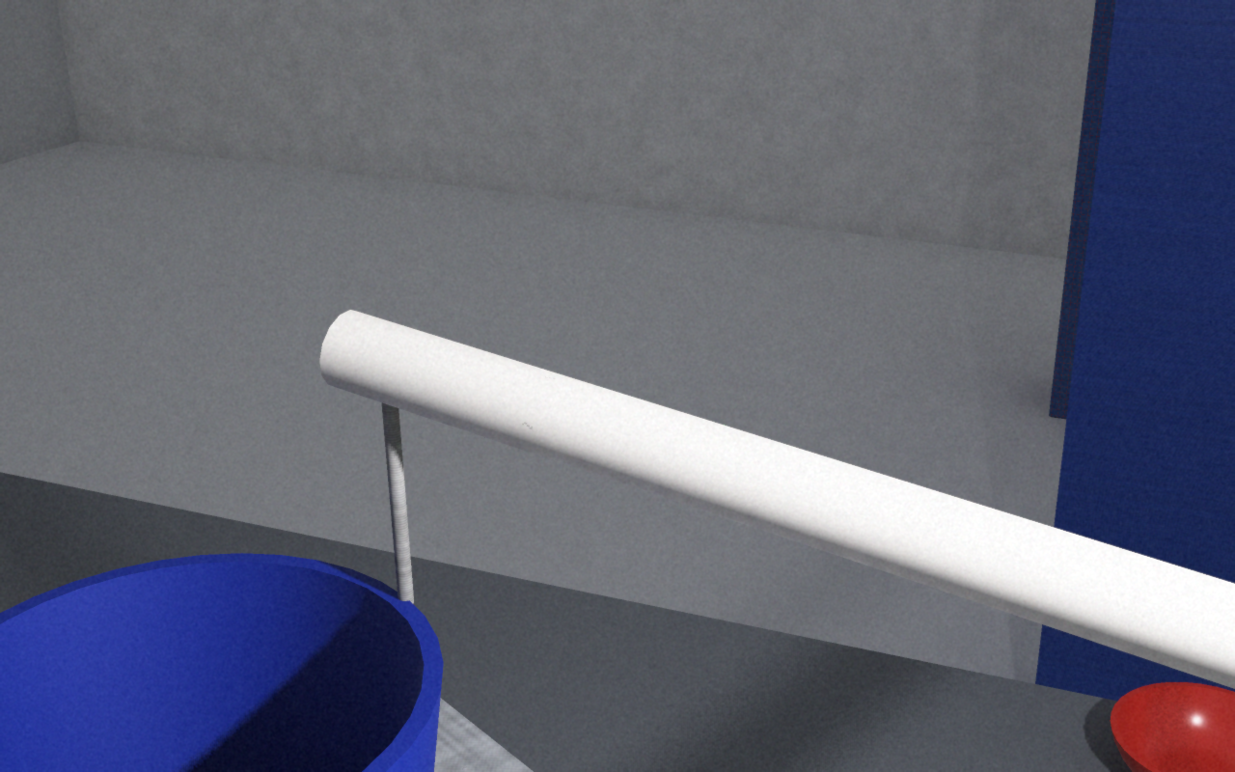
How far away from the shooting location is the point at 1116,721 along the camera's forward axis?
665 mm

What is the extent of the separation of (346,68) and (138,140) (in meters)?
0.905

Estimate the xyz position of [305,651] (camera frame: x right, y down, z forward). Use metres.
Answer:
(-0.055, 0.047, 0.256)

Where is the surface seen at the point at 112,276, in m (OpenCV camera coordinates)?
(-1.229, -0.266, 3.520)

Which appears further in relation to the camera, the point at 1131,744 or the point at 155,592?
the point at 1131,744

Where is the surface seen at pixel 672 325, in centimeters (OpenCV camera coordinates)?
(11.9, -13.2, 315.6)

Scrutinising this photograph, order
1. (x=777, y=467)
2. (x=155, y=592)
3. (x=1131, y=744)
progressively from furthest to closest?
(x=1131, y=744) → (x=155, y=592) → (x=777, y=467)

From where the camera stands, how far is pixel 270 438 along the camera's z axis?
2644 mm

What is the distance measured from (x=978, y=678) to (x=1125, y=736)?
88mm

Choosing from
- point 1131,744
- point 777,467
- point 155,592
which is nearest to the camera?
point 777,467

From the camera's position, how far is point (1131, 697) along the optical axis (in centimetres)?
68.3

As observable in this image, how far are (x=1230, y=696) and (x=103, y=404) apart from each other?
8.121 feet

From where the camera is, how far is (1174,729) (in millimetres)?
688

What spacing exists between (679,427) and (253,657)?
0.334 ft

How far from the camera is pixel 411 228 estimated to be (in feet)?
12.669

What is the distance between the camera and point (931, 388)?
2818 mm

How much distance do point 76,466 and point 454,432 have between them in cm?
66.5

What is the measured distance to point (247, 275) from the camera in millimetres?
3513

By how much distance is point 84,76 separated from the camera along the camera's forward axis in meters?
4.733

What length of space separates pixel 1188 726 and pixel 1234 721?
0.021m

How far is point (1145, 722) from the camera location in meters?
0.686

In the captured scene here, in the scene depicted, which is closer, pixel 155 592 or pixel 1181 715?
pixel 155 592

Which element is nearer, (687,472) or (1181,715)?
(687,472)
